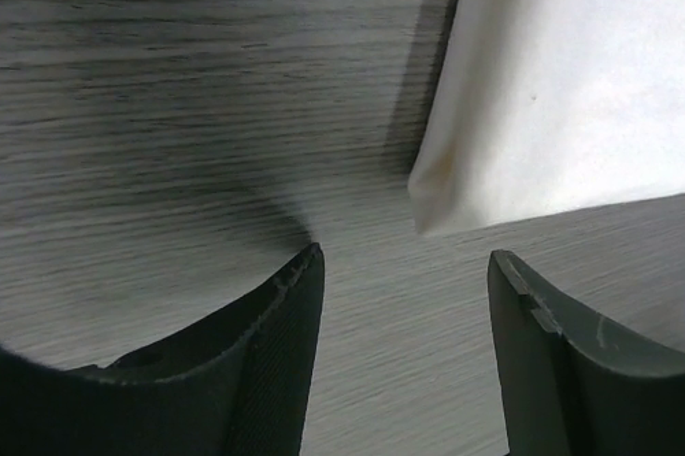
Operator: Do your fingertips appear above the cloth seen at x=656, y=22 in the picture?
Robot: No.
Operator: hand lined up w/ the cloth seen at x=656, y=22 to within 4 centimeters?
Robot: No.
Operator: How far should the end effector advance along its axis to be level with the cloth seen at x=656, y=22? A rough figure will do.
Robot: Around 4 centimeters forward.
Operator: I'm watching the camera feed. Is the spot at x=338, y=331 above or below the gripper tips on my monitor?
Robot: The spot at x=338, y=331 appears below the gripper tips in the image.
